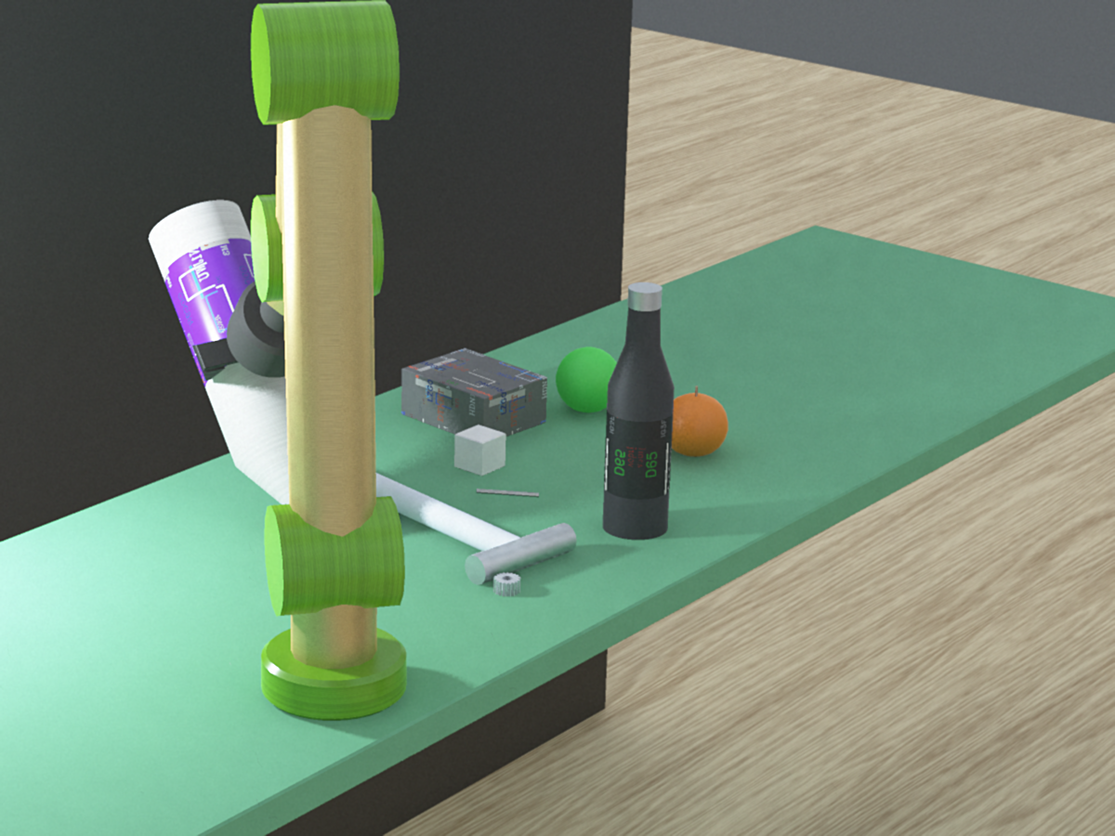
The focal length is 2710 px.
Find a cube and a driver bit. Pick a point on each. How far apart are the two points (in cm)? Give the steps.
Cube: pixel (479, 450), depth ~ 257.5 cm
Driver bit: pixel (507, 492), depth ~ 254.0 cm
Difference across the image ~ 4.8 cm
Depth difference = 257.5 - 254.0 = 3.5 cm
Distance = sqrt(difference across the image**2 + depth difference**2) = sqrt(4.8**2 + 3.5**2) = 5.9 cm
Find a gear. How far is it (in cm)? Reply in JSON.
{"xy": [506, 584], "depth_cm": 232.5}
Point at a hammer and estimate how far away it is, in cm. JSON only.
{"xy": [480, 534], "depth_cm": 240.3}
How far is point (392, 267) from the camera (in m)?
3.233
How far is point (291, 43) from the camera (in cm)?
196.0
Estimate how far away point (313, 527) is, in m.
2.075
